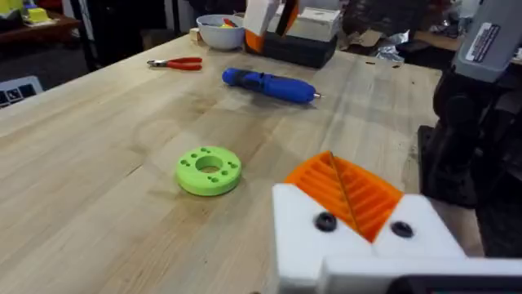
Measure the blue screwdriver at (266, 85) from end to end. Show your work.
Real size ≈ 21.9 cm
Edges: (222, 76), (321, 96)
Size in the image = sqrt((321 - 222)^2 + (96 - 76)^2) = 101 px
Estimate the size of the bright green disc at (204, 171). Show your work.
Real size ≈ 8.5 cm
Edges: (176, 171), (240, 171)
Size in the image = 240 - 176 = 64 px
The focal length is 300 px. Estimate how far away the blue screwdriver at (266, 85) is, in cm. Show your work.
Depth = focal length * real size / size in the image = 300 * 21.9 / 101 = 65.0 cm
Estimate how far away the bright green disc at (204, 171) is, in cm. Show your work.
Depth = focal length * real size / size in the image = 300 * 8.5 / 64 = 39.8 cm
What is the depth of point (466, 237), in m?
0.36
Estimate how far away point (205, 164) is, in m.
0.43
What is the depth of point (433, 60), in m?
1.35
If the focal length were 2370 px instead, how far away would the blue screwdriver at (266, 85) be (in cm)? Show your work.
Depth = focal length * real size / size in the image = 2370 * 21.9 / 101 = 513.9 cm
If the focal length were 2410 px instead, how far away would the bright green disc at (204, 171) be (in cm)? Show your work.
Depth = focal length * real size / size in the image = 2410 * 8.5 / 64 = 320.1 cm
